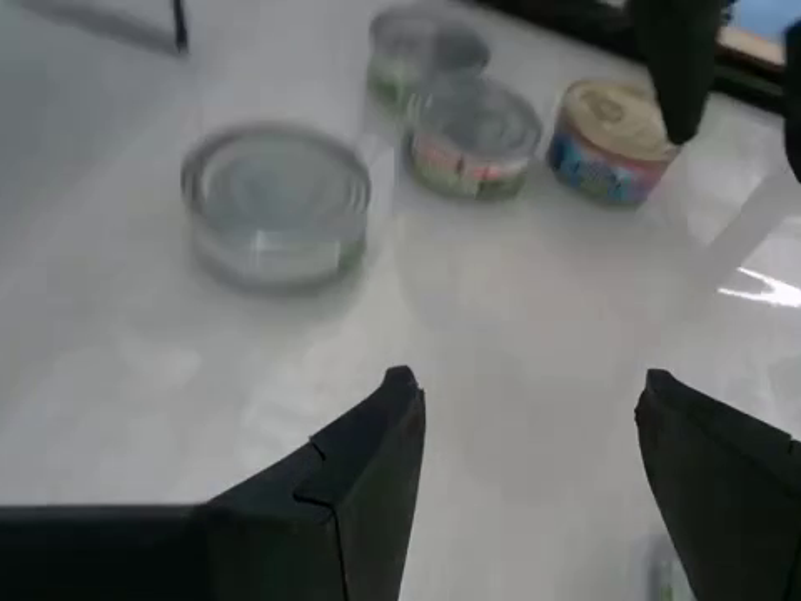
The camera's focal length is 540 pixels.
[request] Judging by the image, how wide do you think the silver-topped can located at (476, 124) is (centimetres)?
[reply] 7.9 centimetres
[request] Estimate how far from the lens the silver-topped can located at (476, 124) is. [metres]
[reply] 0.324 metres
